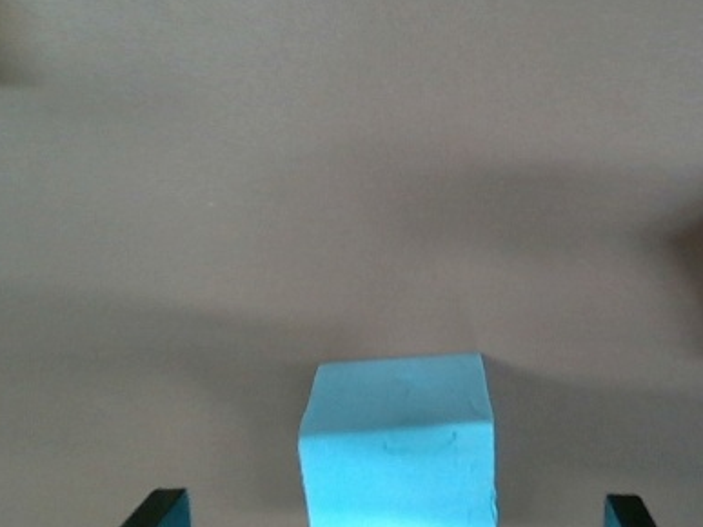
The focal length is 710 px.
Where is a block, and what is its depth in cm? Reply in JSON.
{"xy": [395, 431], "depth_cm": 21.5}
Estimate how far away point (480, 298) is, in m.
0.265
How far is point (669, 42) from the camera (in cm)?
24.5
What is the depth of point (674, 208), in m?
0.259
